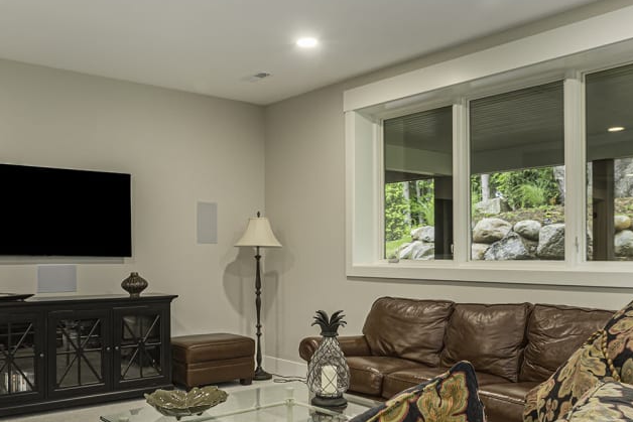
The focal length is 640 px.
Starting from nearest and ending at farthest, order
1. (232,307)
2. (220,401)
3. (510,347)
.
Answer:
(220,401) < (510,347) < (232,307)

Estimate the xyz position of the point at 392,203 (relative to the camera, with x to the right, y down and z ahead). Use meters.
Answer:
(0.65, -0.05, 5.61)

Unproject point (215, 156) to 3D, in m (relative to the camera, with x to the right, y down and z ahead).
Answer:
(-0.98, -0.51, 6.12)

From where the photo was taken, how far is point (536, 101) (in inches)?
183

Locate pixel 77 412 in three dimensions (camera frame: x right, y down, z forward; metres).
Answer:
(-1.79, 1.51, 4.59)

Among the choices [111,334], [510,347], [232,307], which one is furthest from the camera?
[232,307]

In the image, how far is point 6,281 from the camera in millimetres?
4818

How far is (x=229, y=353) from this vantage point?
5.37 metres

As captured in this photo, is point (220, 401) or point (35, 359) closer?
point (220, 401)

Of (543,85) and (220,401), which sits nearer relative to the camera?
(220,401)

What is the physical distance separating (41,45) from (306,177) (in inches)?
98.6

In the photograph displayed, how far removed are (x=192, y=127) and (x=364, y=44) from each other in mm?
1978

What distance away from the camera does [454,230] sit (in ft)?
16.3

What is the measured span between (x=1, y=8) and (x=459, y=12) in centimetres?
284

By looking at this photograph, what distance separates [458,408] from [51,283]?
15.1ft

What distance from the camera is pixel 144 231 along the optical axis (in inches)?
221

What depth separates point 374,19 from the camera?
169 inches

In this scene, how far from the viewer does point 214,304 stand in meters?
6.00

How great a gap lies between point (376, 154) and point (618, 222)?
7.06 feet

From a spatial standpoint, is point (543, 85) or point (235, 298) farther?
point (235, 298)

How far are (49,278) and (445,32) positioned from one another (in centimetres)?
354

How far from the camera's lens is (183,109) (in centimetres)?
593

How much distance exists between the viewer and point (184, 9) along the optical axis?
401 centimetres
